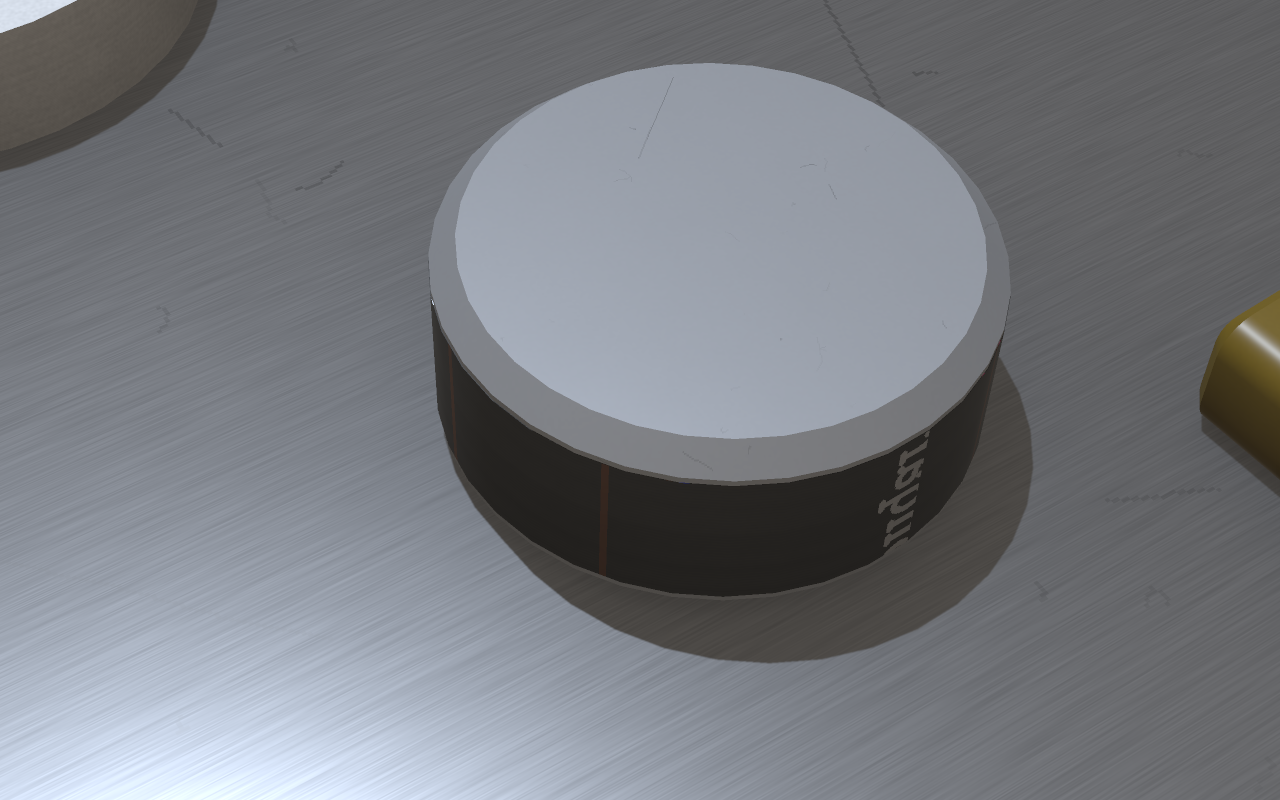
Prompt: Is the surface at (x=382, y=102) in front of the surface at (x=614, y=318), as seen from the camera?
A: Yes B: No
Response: B: No

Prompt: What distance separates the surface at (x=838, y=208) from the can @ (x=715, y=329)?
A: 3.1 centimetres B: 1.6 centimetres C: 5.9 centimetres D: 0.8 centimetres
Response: A: 3.1 centimetres

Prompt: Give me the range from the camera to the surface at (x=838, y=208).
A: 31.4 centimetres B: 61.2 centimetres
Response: A: 31.4 centimetres

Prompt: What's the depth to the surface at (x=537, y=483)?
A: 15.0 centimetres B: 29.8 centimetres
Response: B: 29.8 centimetres

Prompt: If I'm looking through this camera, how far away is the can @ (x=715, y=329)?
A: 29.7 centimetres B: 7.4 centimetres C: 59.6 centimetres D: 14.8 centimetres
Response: A: 29.7 centimetres

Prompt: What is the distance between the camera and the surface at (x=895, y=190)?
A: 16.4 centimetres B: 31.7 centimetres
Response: B: 31.7 centimetres

